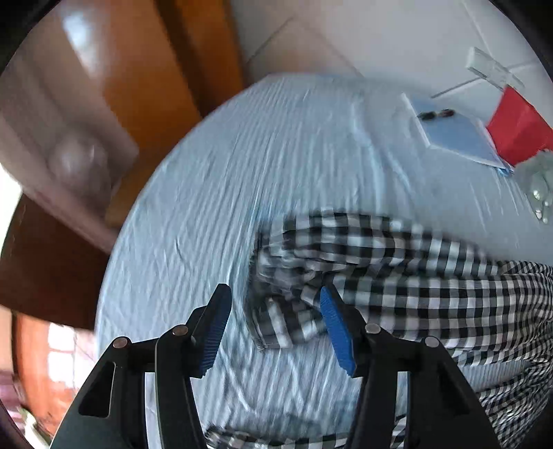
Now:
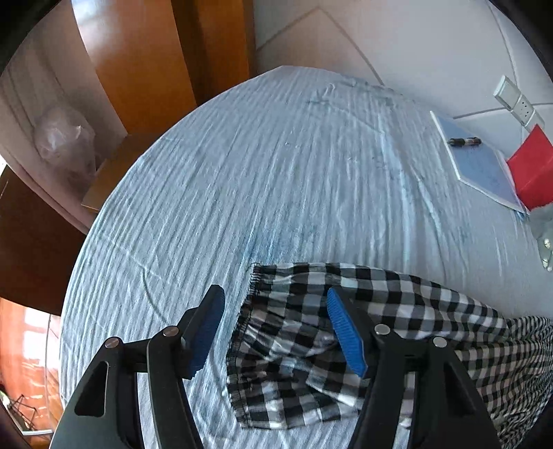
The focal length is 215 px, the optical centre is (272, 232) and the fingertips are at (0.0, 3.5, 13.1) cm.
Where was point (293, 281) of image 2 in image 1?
[285, 230]
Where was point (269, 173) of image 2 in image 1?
[264, 161]
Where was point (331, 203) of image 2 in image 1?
[313, 177]
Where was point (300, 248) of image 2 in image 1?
[291, 210]
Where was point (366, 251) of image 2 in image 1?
[343, 206]
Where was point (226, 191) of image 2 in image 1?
[234, 178]
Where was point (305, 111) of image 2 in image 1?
[290, 111]
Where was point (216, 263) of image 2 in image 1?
[232, 227]
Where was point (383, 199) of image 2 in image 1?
[356, 167]
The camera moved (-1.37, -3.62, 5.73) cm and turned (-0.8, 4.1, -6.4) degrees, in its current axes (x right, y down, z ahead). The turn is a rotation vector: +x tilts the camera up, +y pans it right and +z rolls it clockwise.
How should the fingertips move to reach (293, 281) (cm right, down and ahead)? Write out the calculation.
In image 1: (285, 230)
Lens distortion: small
Corrected for the turn = (285, 230) rotated by (0.8, -4.1, 6.4) degrees = (270, 228)
Parallax in y = 228 - 281 = -53 px
Pixels from centre = 228 - 232 = -4 px
Depth = (focal length · move down - pixels from centre · move ahead) / parallax = (215 · (-3.62) - (-4) · 5.73) / (-53) = (-778.3 - (-22.92)) / (-53) = -755.38 / (-53) = 14.3 cm
Right of the camera = (x - centre x) · depth / focal length = (293 - 272) · 14.3 / 215 = 1.4 cm
Down from the camera = (y - centre y) · depth / focal length = (281 - 232) · 14.3 / 215 = 3.3 cm
Offset = (right, down, depth) - fingertips = (1.4, 3.3, 14.3) - (0.0, 3.5, 13.1) = (1.4, -0.2, 1.2) cm
Between the fingers? maybe
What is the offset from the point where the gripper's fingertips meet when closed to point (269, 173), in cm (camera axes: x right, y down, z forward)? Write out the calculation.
In image 1: (264, 161)
Lens distortion: too large to triangulate
Estimated depth ≈ 18.6 cm
Right of the camera = (x - centre x) · depth / focal length = (269 - 272) · 18.6 / 215 = -0.3 cm
Down from the camera = (y - centre y) · depth / focal length = (173 - 232) · 18.6 / 215 = -5.1 cm
Offset = (right, down, depth) - fingertips = (-0.3, -5.1, 18.6) - (0.0, 3.5, 13.1) = (-0.3, -8.6, 5.5) cm
Between the fingers? no
